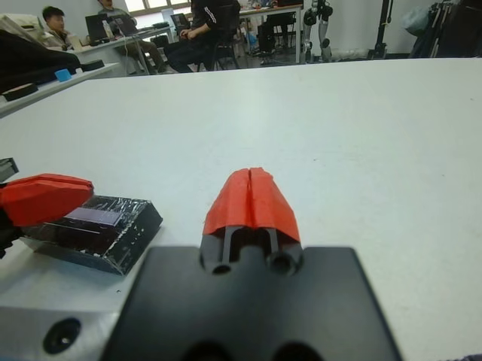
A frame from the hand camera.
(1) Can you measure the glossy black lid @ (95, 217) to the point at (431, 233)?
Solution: 253 millimetres
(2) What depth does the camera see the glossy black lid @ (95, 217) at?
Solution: 181 millimetres
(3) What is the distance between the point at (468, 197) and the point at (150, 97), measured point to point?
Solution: 600 millimetres
